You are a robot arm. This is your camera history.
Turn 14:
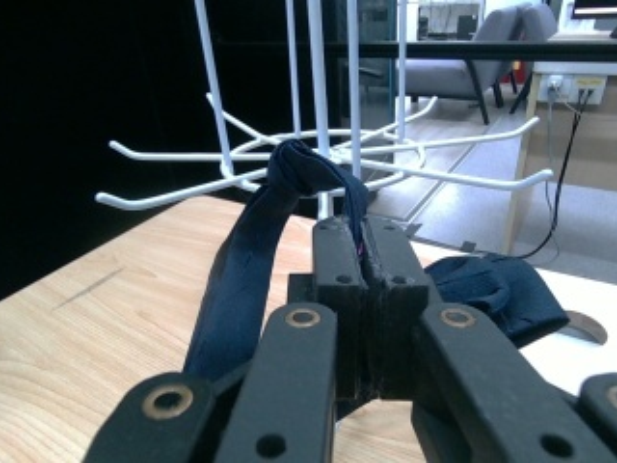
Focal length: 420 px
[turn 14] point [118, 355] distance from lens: 38.3 cm
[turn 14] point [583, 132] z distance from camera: 119.8 cm
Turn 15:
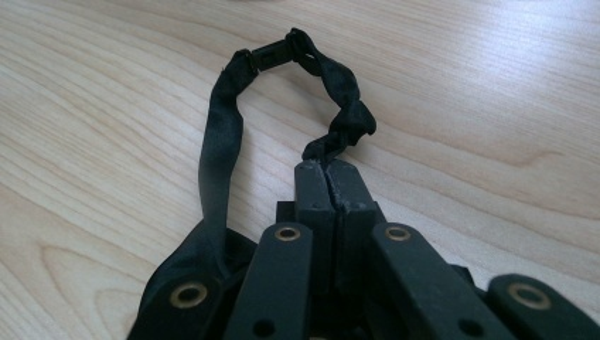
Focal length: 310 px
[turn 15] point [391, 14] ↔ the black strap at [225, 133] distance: 10.6 cm
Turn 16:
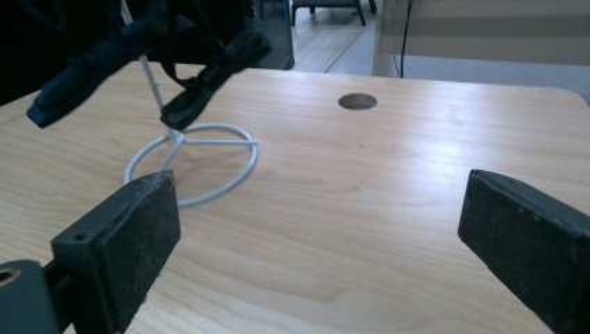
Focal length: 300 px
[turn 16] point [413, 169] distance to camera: 27.9 cm
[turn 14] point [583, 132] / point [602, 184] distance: 17.9 cm
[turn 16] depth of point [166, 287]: 20.7 cm
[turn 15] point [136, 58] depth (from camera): 15.6 cm
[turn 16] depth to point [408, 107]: 36.7 cm
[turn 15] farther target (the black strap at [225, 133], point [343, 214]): the black strap at [225, 133]
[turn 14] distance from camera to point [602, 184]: 124.4 cm
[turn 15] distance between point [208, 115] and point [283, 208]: 6.8 cm
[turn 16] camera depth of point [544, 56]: 117.8 cm
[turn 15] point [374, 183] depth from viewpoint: 11.9 cm
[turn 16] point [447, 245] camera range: 21.3 cm
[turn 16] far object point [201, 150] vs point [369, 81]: point [369, 81]
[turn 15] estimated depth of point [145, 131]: 13.6 cm
